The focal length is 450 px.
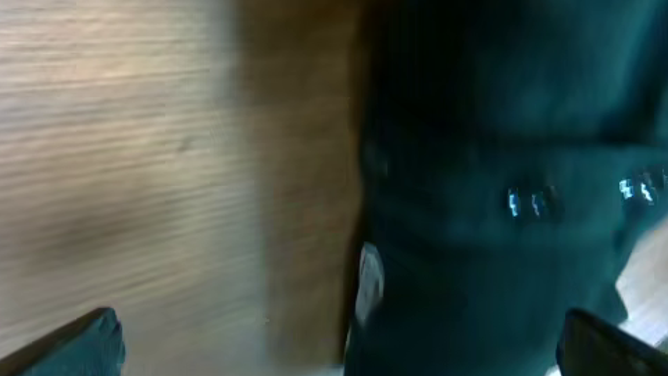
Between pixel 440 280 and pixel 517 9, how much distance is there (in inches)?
2.95

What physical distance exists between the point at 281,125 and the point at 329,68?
21 millimetres

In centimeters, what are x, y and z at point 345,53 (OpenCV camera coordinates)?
(0.3, -3.8, 12.6)

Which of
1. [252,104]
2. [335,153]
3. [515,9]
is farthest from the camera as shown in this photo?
[335,153]

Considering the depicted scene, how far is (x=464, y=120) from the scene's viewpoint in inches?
4.12

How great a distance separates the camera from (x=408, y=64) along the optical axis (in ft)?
0.35

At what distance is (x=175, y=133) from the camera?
0.11 metres

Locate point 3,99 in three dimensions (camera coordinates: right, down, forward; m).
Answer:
(-0.064, -0.017, 0.087)

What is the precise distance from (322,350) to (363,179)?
0.07 meters

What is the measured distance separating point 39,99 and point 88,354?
51 mm

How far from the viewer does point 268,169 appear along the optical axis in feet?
0.42

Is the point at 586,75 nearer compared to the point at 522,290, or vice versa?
the point at 586,75

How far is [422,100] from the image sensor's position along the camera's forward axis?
0.11 metres

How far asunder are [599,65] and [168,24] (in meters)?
0.10

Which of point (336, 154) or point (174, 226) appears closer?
point (174, 226)

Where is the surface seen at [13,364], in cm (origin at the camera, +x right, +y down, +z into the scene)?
(-4.9, 2.7, 7.0)

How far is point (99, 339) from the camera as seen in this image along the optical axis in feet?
0.29

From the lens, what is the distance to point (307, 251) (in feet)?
0.50

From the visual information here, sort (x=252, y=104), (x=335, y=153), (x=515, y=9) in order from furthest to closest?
(x=335, y=153) → (x=252, y=104) → (x=515, y=9)

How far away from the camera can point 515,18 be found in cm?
9.2

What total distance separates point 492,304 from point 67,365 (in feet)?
0.35

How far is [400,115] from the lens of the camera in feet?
0.37

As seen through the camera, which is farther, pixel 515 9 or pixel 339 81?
pixel 339 81
